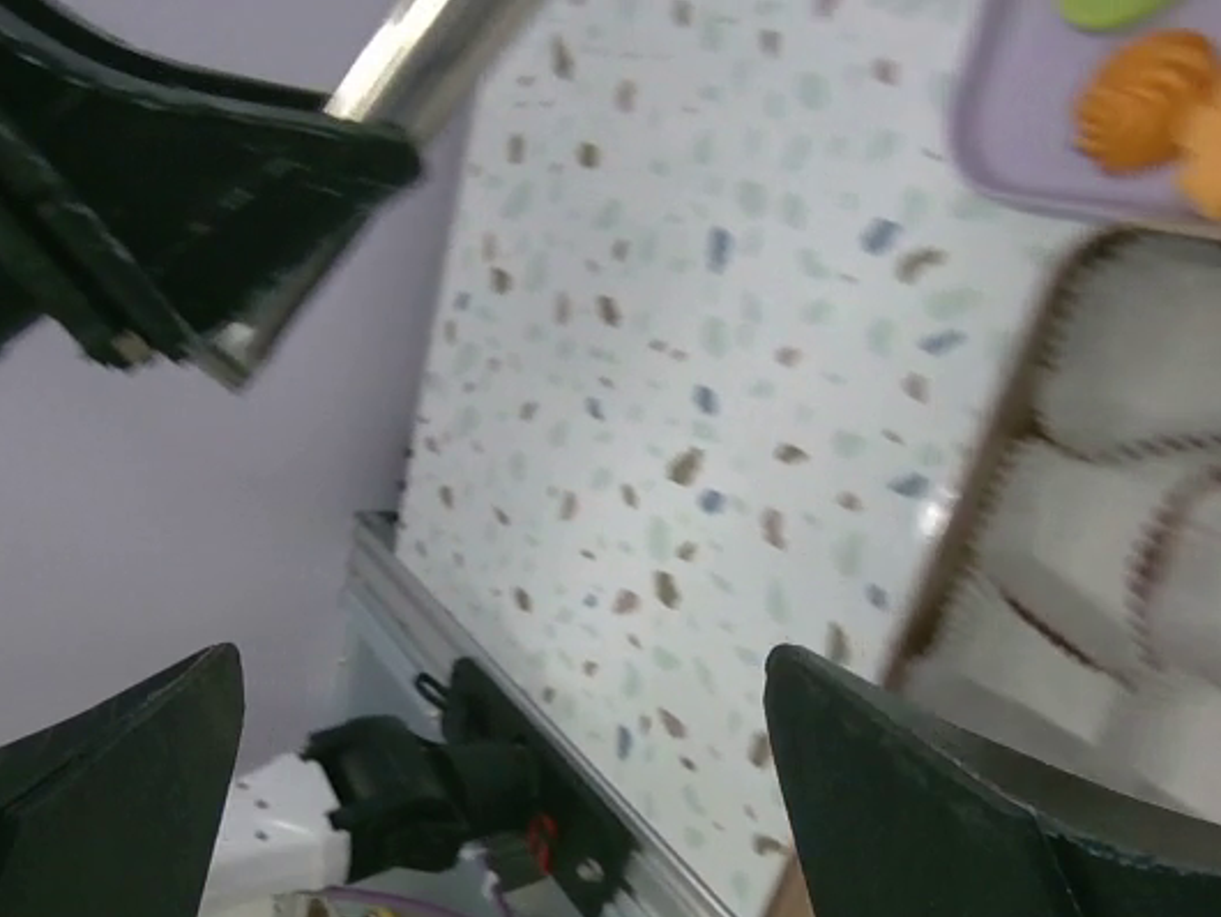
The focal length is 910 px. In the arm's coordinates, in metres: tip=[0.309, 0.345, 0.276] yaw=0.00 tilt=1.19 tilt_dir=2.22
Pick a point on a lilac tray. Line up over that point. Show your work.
Lilac tray: at (1028, 65)
Spot straight below the gripper: (1134, 596)
Offset right in the picture ≈ -0.044 m
Offset up in the picture ≈ 0.184 m
Picture right, in the arm's axes = (cos(yaw), sin(yaw)) = (cos(0.00), sin(0.00)) = (1.000, 0.000)
Picture up, in the arm's axes = (-sin(yaw), cos(yaw)) = (0.000, 1.000)
Move = offset right * picture right + offset up * picture up = -0.044 * (1.000, 0.000) + 0.184 * (0.000, 1.000) = (-0.044, 0.184) m
Target = tip + move = (0.309, 0.345) + (-0.044, 0.184) = (0.265, 0.529) m
Distance to move = sqrt((-0.044)^2 + 0.184^2) = 0.189 m
Lined up to begin with (within 0.02 m)? 0.189 >= 0.02, so no
